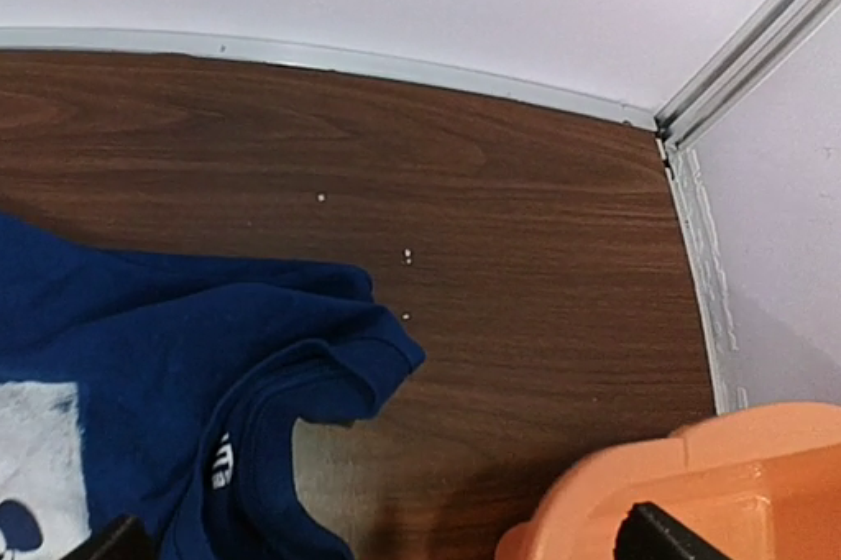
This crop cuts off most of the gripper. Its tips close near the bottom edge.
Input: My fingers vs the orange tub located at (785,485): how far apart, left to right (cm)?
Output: 26.2 cm to the right
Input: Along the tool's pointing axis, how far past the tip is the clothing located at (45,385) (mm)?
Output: 122 mm
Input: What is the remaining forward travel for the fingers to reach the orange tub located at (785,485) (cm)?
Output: 12.5 cm
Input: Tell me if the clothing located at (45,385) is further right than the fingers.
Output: no
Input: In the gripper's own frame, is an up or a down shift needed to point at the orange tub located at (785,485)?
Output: down
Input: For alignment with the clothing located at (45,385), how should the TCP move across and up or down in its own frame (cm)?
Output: 16.0 cm to the left, then 6.4 cm down
